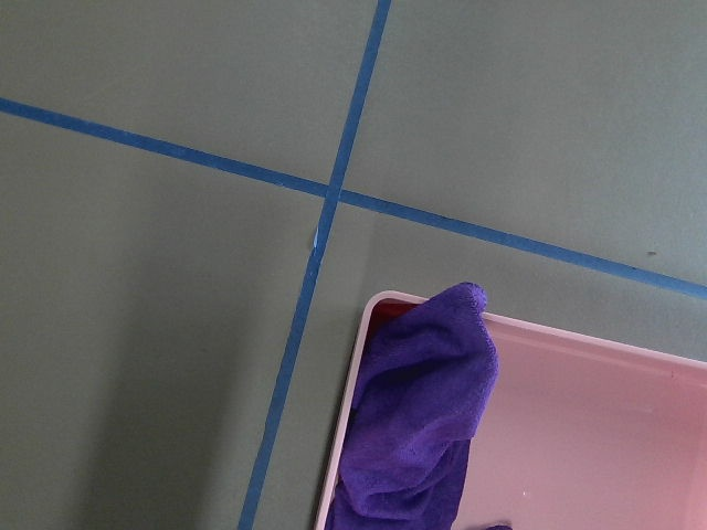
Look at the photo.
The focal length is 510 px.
Q1. Guess how far pixel 646,295 is from the lens.
A1. 416 mm

Q2. How far off is pixel 271,157 from whoever took this picture?
A2. 398 mm

Q3. Estimate how far pixel 9,505 lies from pixel 698,265 in the physical scene.
A3. 565 mm

Q4. How far away does pixel 698,265 sit from the point where this was shot?
A4. 422 mm

